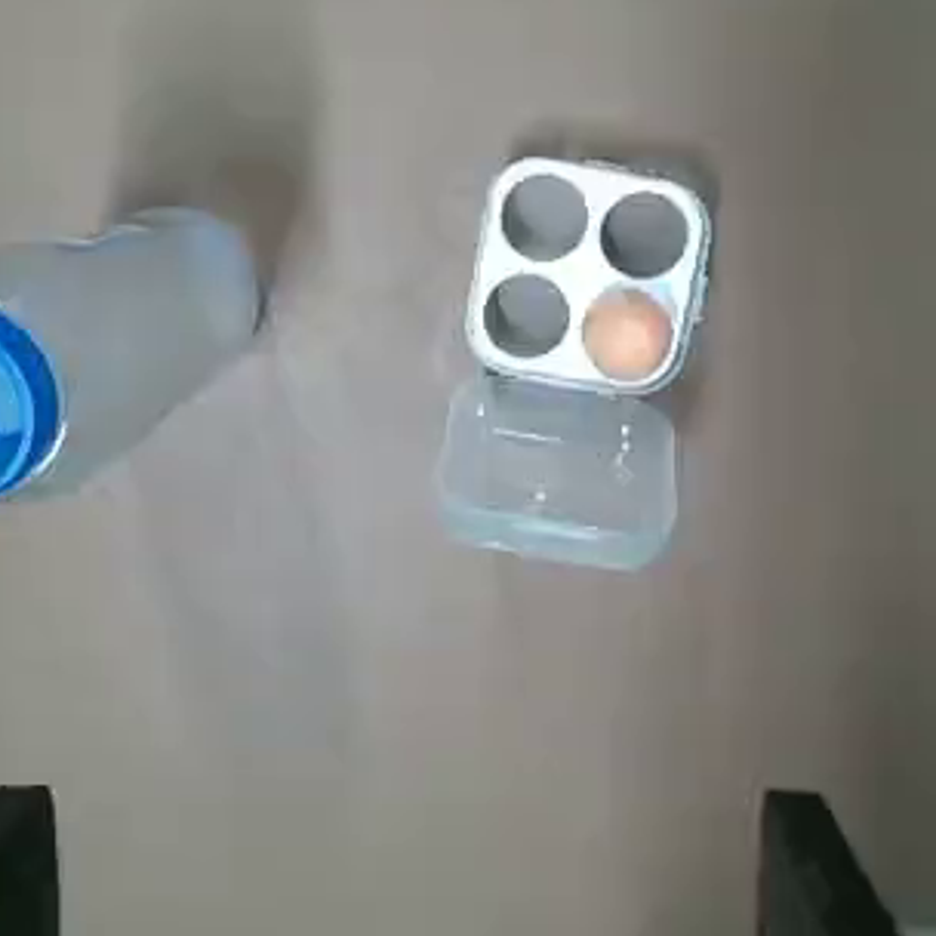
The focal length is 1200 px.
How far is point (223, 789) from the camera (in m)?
0.668
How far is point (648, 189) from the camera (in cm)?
54.6
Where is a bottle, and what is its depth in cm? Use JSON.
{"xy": [26, 358], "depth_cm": 36.9}
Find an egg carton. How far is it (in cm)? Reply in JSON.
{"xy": [574, 232], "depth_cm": 56.7}
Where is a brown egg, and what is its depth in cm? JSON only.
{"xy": [629, 327], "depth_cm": 54.8}
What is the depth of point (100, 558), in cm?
63.8
